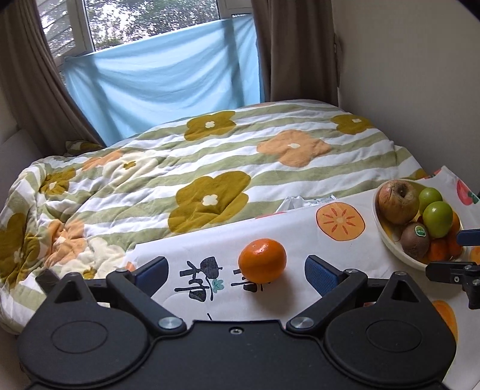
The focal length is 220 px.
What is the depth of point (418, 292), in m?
0.067
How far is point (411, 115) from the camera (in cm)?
77.5
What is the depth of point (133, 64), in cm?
112.7
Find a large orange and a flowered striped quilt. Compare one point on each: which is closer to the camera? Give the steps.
Large orange: pixel (262, 260), depth ≈ 26.6 cm
Flowered striped quilt: pixel (72, 214), depth ≈ 77.3 cm
Comparison: 26.6 < 77.3
Closer: large orange
